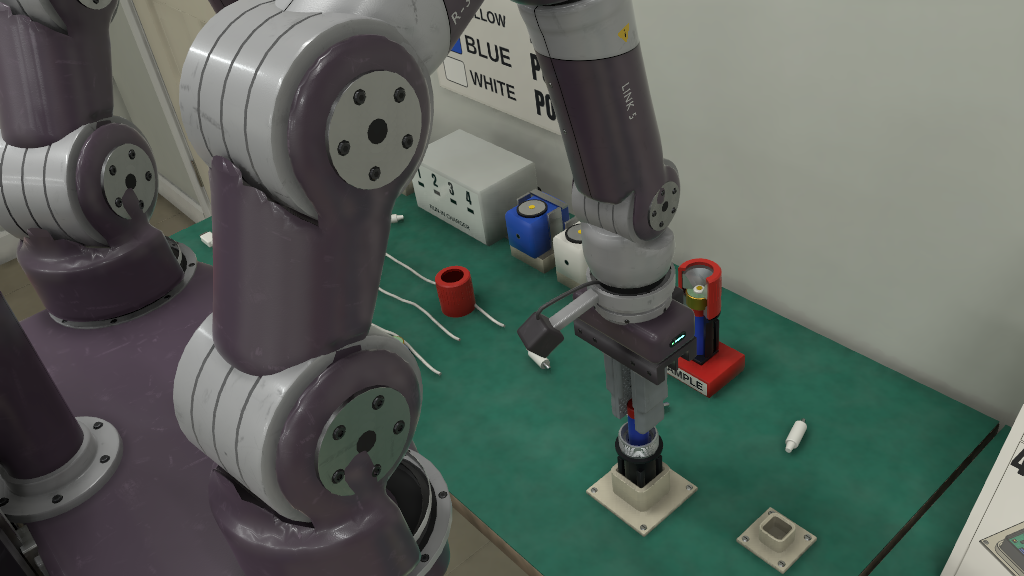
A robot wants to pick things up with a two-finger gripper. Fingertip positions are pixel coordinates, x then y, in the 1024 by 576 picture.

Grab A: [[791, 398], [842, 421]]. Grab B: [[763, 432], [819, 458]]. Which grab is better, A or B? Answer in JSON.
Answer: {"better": "B", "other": "misses"}

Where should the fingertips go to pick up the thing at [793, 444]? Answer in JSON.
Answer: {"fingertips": [[779, 429], [813, 443]]}

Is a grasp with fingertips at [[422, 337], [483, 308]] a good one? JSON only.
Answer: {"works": false, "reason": "misses"}

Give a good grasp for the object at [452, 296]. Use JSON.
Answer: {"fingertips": [[429, 313], [489, 286]]}

